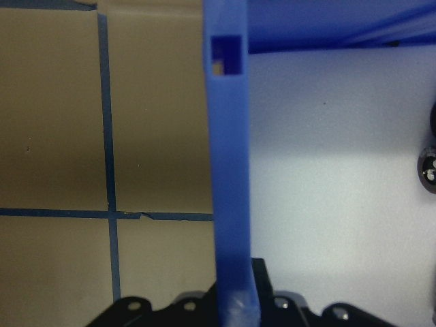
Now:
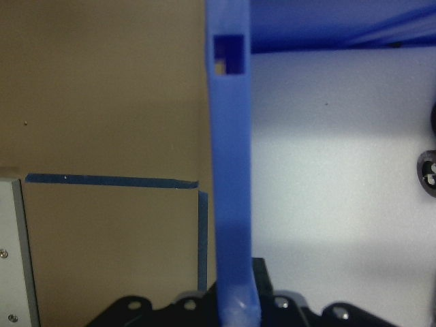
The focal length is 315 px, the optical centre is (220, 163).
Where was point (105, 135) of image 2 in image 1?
out of view
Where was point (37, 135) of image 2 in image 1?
out of view
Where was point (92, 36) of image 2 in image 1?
out of view
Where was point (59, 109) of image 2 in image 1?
out of view
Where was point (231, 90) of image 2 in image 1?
moved
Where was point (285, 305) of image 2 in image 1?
on the gripper
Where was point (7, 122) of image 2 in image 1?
out of view
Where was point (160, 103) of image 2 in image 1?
out of view
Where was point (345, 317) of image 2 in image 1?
on the gripper
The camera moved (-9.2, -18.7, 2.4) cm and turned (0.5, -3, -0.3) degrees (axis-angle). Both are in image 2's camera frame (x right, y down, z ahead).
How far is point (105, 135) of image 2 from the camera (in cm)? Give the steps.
In image 1: out of view, so can't triangulate
Depth by eye ≈ 31.5 cm
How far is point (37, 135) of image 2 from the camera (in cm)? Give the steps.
In image 1: out of view, so can't triangulate
Depth by eye ≈ 31.7 cm
